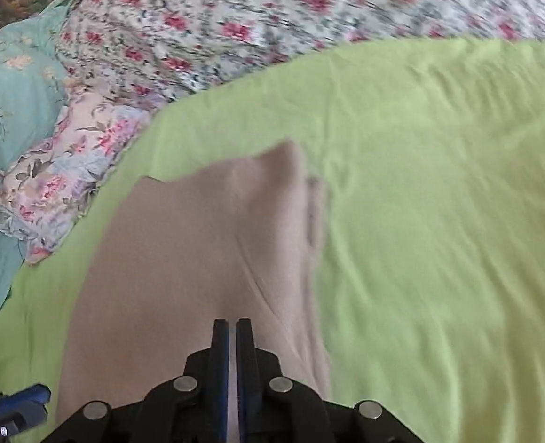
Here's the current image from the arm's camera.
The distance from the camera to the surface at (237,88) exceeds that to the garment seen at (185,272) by 27 cm.
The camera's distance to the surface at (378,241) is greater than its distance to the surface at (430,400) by 8 cm.
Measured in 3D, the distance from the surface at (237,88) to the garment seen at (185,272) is 38 cm.
